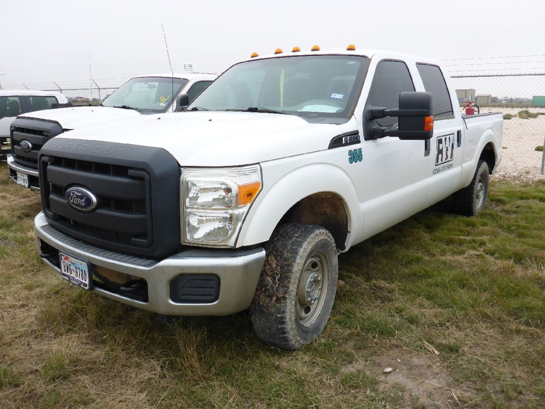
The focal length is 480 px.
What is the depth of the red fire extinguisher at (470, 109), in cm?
630.9
